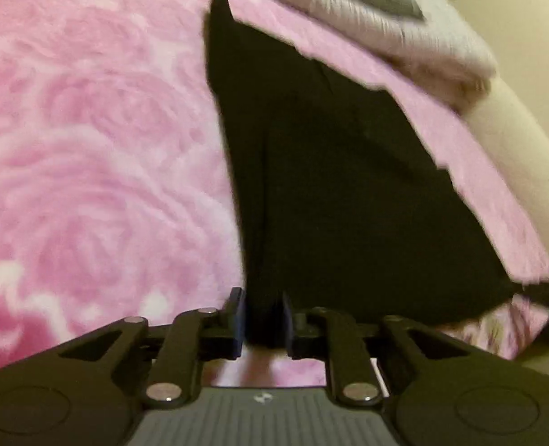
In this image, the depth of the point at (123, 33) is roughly 10.1 inches.
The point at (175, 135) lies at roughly 8.2 inches from the camera.
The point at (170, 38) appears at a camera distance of 11.7 inches.
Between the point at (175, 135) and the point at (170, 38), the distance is 6.5 inches.
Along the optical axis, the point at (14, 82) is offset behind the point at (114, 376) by 3.5 inches.
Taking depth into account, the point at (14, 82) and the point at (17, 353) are 6.5 inches apart.
